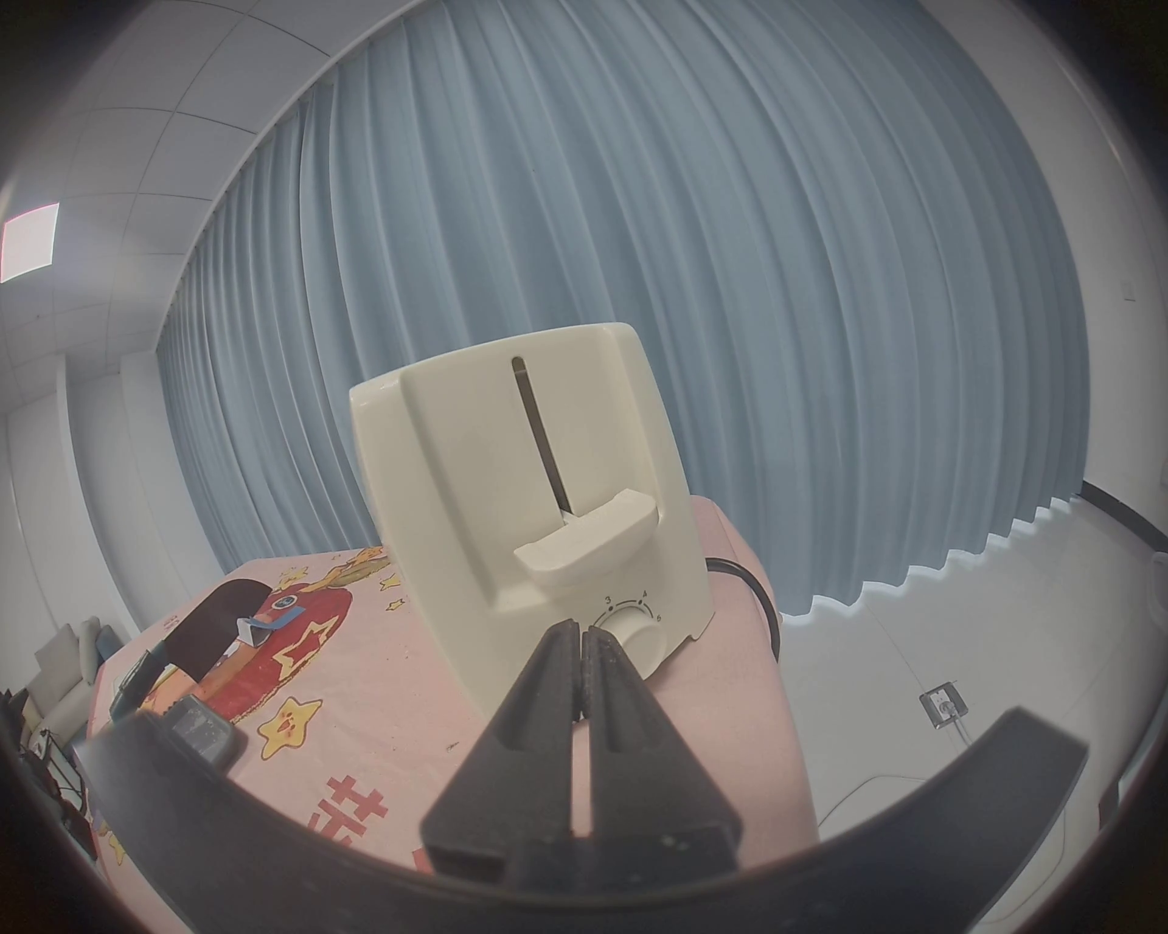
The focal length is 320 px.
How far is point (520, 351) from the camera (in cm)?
9.9
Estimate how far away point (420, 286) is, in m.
0.792
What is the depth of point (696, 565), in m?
0.141
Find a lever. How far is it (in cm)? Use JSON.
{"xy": [585, 542], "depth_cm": 9.5}
